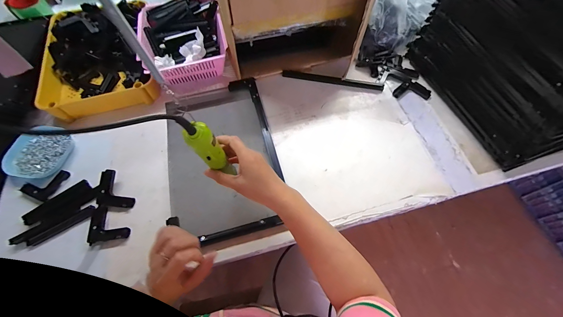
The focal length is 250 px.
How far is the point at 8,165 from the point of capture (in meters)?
0.564

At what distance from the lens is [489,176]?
564 millimetres

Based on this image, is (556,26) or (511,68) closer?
(556,26)

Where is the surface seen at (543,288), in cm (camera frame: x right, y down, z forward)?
(117.2, 58.4, 110.6)

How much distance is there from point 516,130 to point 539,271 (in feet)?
3.516

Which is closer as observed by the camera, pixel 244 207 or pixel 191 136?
pixel 191 136

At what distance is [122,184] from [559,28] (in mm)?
891

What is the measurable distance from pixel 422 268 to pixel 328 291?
104.7 centimetres

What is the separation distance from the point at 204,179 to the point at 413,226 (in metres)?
1.083

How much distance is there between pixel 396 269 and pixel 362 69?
3.098 ft

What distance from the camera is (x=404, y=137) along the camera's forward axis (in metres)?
0.602

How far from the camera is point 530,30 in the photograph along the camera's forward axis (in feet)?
1.530

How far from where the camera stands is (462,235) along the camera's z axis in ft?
3.917

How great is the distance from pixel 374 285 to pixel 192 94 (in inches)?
23.44

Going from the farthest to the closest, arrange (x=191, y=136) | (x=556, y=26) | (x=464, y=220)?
(x=464, y=220) > (x=556, y=26) > (x=191, y=136)

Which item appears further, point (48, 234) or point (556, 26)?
point (48, 234)

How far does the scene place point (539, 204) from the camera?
122.1 centimetres

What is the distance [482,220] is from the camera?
1198mm

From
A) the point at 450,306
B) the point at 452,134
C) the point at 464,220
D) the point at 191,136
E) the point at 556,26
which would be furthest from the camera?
the point at 464,220

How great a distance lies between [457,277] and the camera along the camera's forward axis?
1.141 meters

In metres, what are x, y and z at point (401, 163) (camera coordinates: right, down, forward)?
(0.279, 0.012, 0.575)

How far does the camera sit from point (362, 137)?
0.606 meters

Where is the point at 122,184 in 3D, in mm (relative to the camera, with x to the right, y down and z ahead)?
(-357, 59, 556)
